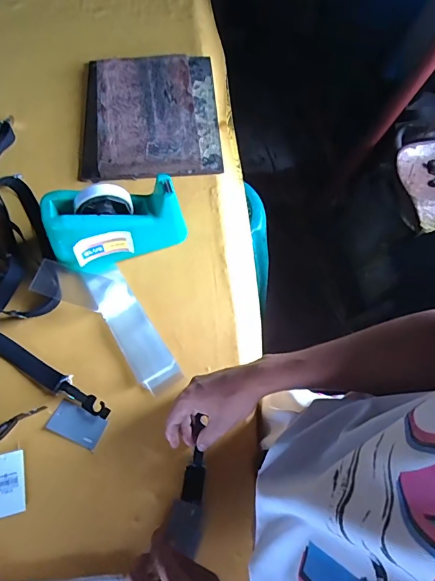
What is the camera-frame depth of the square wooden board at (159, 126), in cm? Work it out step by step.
Edge pixels: (83, 124), (218, 124)
Actual size parallel to the image plane ≈ 25.6 cm
Apparent size = 218 - 83 = 135 px
Focal length ≈ 400 px
Distance = focal length * actual size / apparent size = 400 * 25.6 / 135 = 75.9 cm
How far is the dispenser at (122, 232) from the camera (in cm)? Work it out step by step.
Edge pixels: (47, 236), (182, 214)
Actual size parallel to the image plane ≈ 20.8 cm
Apparent size = sqrt((182 - 47)^2 + (236 - 214)^2) = 137 px
Distance = focal length * actual size / apparent size = 400 * 20.8 / 137 = 60.7 cm
